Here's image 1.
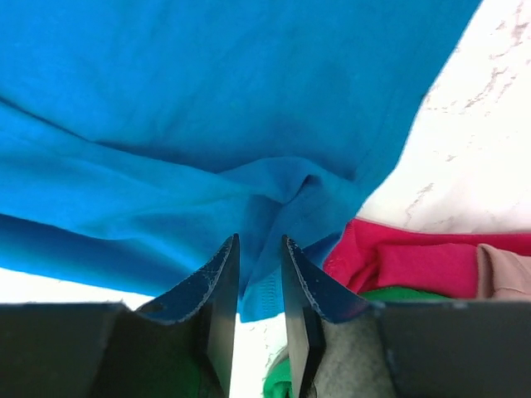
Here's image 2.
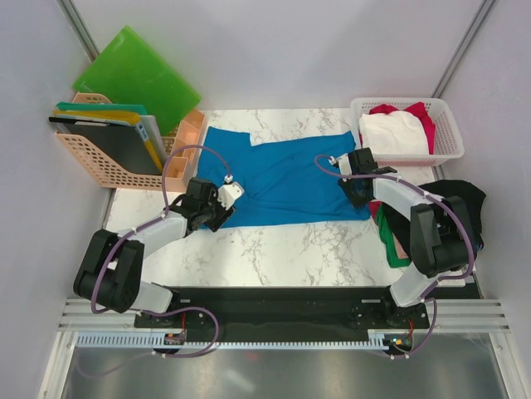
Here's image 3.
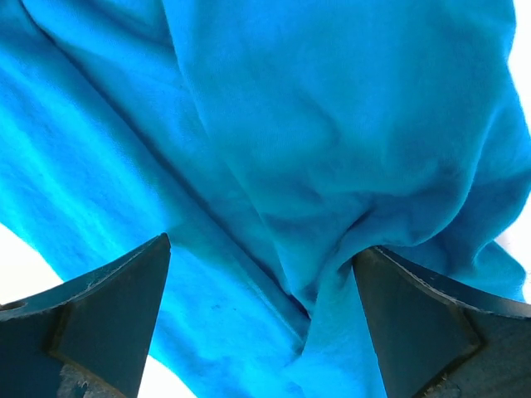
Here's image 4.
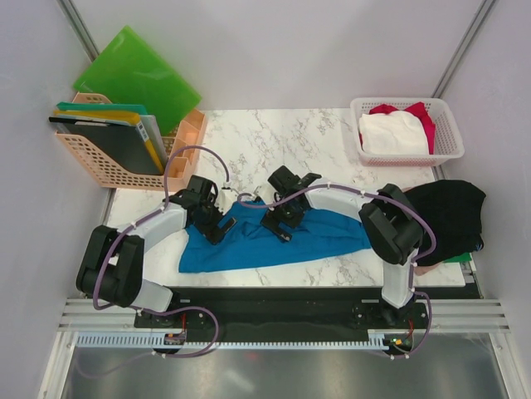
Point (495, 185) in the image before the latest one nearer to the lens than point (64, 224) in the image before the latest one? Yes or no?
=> Yes
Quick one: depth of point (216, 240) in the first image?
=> Point (216, 240) in the first image sits about 0.163 m away.
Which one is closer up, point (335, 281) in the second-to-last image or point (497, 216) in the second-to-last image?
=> Point (497, 216) in the second-to-last image, it seems.
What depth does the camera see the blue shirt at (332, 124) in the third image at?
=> That's 0.116 m.
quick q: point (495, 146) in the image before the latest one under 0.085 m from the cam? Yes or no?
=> No
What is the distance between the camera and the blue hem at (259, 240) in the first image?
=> The blue hem at (259, 240) in the first image sits about 0.167 m away.
